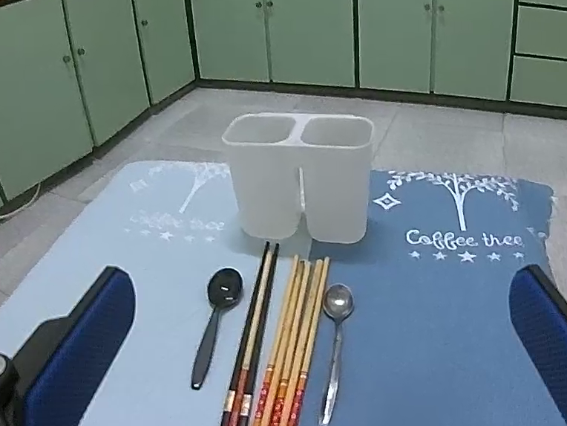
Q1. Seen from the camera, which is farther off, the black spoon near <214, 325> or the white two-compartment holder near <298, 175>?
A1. white two-compartment holder

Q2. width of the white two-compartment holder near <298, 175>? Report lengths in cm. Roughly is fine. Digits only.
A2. 14

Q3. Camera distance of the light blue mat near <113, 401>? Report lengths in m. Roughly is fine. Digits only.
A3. 0.31

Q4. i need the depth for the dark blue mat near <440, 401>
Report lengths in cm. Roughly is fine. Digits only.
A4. 31

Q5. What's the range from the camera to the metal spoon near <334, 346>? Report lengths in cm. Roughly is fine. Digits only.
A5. 36

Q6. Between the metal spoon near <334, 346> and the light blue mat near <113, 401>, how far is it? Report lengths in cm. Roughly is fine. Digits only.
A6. 20

